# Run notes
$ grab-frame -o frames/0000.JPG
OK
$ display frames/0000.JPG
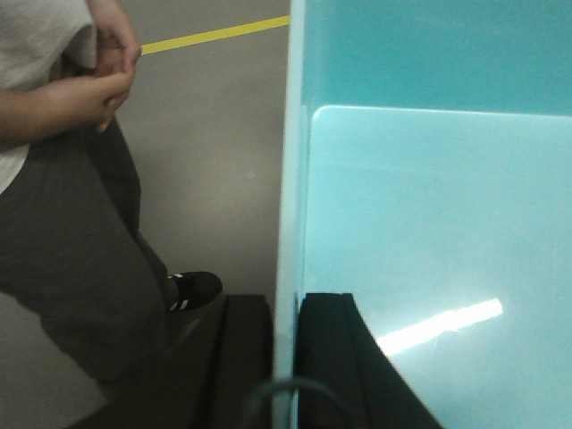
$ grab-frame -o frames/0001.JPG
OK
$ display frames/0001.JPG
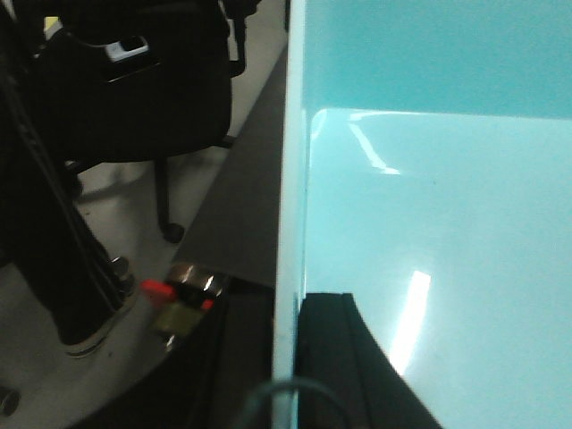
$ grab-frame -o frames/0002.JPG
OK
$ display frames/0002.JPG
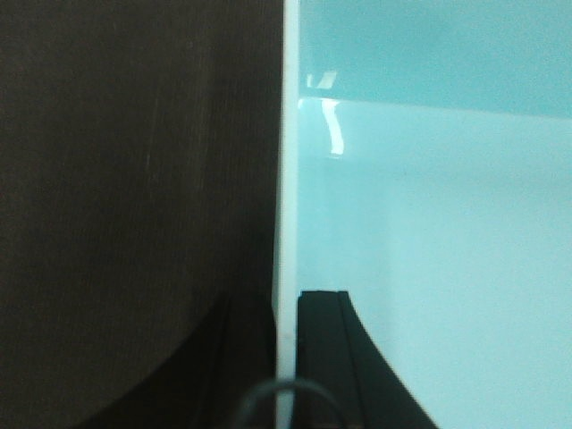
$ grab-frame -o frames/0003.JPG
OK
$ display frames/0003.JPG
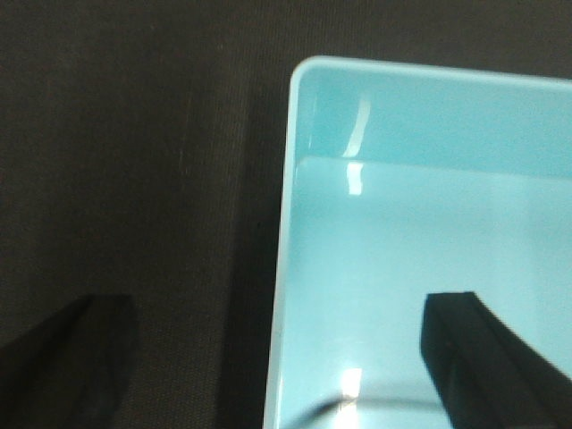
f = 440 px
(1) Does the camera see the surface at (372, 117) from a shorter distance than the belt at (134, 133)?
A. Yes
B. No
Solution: A. Yes
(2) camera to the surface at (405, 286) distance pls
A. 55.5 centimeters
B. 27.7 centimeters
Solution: B. 27.7 centimeters
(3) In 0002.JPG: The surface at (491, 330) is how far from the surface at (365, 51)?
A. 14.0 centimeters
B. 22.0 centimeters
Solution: A. 14.0 centimeters
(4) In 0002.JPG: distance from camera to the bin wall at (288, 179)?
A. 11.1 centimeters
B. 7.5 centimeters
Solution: A. 11.1 centimeters
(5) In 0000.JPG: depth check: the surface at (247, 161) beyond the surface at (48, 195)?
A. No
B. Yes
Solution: B. Yes
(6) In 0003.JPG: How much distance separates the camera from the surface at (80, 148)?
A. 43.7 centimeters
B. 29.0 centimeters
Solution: B. 29.0 centimeters
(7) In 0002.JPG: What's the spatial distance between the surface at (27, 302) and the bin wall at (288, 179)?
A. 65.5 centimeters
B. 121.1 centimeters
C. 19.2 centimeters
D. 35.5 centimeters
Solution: C. 19.2 centimeters
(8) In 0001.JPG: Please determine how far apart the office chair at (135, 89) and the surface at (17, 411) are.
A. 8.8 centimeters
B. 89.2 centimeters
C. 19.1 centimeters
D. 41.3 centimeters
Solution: B. 89.2 centimeters
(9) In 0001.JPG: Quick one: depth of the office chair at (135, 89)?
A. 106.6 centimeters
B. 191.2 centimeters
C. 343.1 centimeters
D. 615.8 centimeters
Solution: A. 106.6 centimeters
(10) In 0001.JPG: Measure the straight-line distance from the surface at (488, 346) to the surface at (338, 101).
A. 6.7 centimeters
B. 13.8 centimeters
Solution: B. 13.8 centimeters
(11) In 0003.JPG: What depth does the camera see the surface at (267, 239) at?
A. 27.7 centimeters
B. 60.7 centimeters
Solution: A. 27.7 centimeters
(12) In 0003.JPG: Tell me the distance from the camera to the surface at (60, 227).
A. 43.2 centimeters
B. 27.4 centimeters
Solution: B. 27.4 centimeters
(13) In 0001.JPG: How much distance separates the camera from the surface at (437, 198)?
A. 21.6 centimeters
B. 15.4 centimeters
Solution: A. 21.6 centimeters
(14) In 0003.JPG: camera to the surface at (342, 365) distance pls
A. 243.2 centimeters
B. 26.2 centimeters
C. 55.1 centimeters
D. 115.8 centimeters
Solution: B. 26.2 centimeters
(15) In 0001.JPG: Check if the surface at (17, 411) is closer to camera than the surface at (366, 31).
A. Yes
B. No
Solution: B. No
